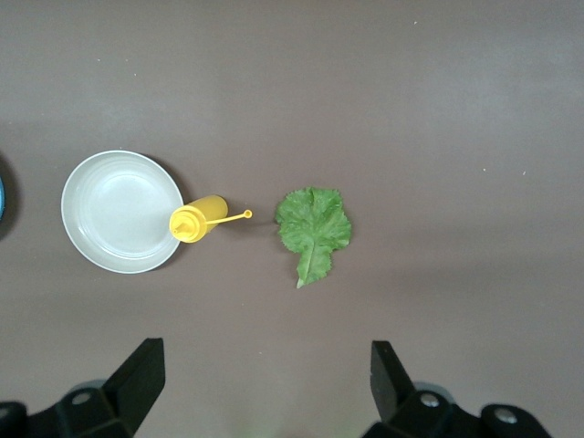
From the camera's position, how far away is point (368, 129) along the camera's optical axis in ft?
1.816

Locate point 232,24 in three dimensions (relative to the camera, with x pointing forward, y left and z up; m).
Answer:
(0.527, 0.093, 0.295)

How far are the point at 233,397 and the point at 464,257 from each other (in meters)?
0.480

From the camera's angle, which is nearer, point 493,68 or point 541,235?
point 493,68

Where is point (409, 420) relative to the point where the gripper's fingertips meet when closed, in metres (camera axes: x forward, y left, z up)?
(-0.069, -0.042, 0.005)

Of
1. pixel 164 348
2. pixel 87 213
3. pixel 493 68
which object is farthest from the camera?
pixel 164 348

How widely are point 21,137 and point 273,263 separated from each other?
455 mm

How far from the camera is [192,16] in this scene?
52.6 cm

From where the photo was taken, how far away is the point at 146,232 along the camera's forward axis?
1.914 feet

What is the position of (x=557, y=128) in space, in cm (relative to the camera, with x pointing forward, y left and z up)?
(54.9, -41.4, 14.5)

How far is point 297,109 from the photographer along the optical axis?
55.0 cm

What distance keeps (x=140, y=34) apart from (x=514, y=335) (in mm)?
792

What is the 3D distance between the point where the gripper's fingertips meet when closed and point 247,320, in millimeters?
472

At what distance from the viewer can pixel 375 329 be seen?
61.6cm

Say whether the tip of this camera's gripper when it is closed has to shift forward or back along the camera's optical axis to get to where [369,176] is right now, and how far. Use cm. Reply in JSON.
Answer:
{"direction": "forward", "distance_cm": 40.4}

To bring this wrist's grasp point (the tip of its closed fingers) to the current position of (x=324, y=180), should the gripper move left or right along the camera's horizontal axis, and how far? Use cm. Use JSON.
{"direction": "right", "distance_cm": 5.9}

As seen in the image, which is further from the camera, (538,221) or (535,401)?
(535,401)

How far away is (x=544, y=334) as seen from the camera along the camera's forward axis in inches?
24.15

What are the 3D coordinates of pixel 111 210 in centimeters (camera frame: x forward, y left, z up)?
(57.8, 30.0, 1.7)

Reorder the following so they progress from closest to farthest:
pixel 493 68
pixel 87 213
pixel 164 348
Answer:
pixel 493 68 → pixel 87 213 → pixel 164 348

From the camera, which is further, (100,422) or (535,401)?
(535,401)

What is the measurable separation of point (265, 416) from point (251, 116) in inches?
21.13

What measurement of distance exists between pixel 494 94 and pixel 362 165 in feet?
0.748

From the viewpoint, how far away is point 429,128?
55.2 cm

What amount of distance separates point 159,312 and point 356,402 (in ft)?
1.285

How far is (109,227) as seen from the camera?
0.582 meters

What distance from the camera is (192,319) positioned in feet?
2.024
